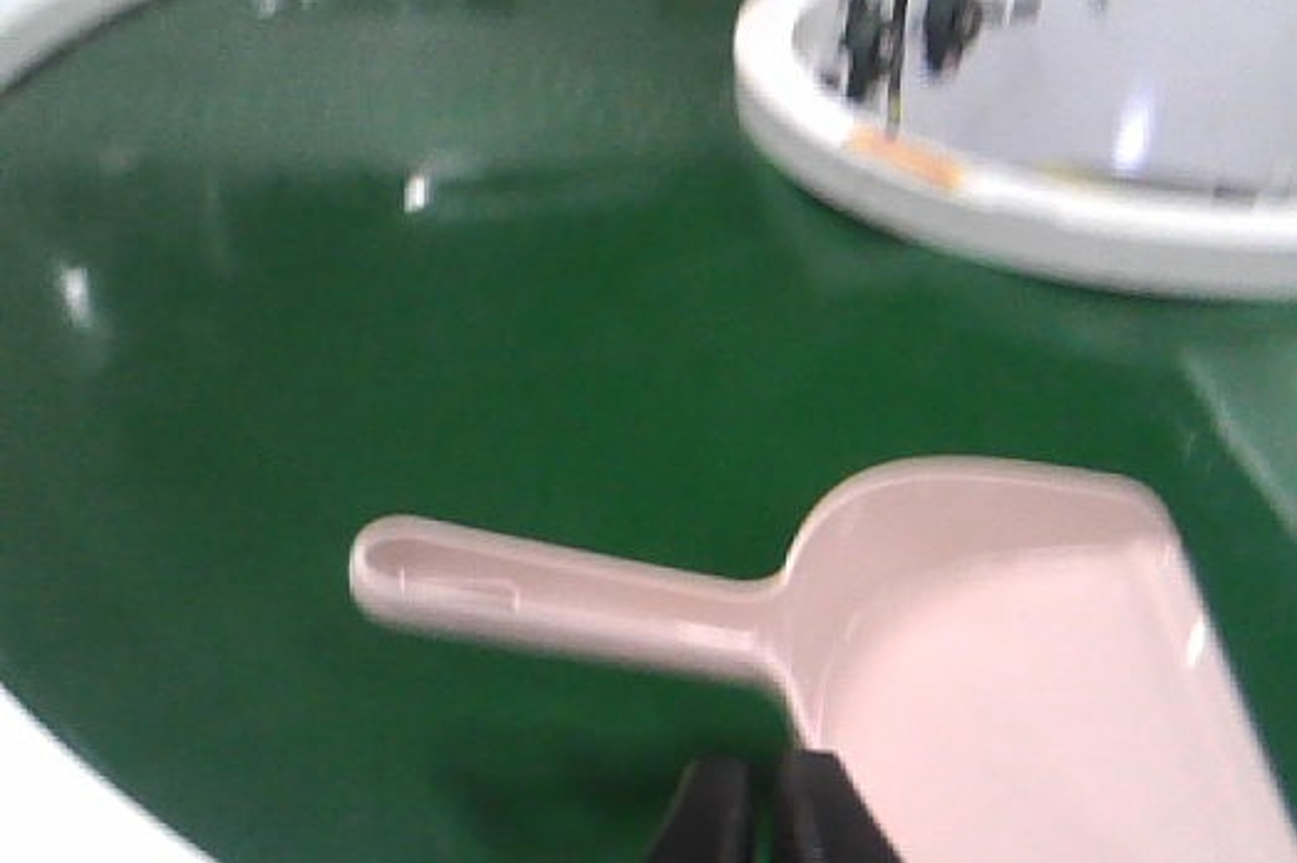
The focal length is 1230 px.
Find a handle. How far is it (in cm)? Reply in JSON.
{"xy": [422, 574], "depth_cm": 34.8}
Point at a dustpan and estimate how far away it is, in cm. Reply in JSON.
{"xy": [978, 628], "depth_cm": 44.9}
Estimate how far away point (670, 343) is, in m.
0.605
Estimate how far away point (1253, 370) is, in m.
0.594
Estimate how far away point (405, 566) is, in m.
0.347
